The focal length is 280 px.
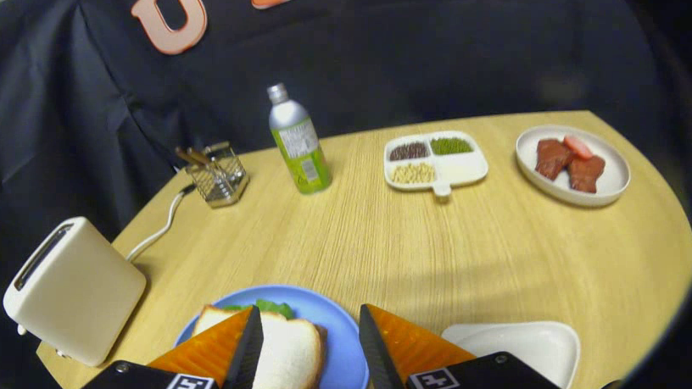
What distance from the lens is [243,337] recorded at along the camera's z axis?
0.329 feet

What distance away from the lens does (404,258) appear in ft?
1.000

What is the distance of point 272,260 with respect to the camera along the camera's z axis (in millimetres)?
356

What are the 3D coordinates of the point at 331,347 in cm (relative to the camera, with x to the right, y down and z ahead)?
(-0.9, 16.0, 22.0)

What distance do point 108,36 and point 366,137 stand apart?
1.106 m

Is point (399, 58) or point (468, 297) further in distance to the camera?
point (399, 58)

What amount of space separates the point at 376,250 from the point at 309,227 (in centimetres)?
11.4

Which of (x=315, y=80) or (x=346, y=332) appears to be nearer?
(x=346, y=332)

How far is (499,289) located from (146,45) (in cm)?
114.9

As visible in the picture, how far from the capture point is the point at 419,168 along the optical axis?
413 millimetres

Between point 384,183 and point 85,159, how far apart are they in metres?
1.084

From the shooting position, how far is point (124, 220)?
85.0cm

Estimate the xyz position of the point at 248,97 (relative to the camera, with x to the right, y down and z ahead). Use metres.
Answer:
(-0.274, -0.326, 0.722)

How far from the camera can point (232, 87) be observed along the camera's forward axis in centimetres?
70.8

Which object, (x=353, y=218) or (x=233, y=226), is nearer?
(x=353, y=218)

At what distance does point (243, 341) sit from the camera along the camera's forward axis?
3.82 inches

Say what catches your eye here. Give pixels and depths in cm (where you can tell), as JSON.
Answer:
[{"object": "white tray", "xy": [533, 343]}, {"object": "leafy greens", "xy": [272, 307], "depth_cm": 25.5}, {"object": "toaster", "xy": [75, 290]}, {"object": "blue plate", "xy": [347, 373], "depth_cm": 19.1}]

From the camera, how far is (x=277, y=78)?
0.653m
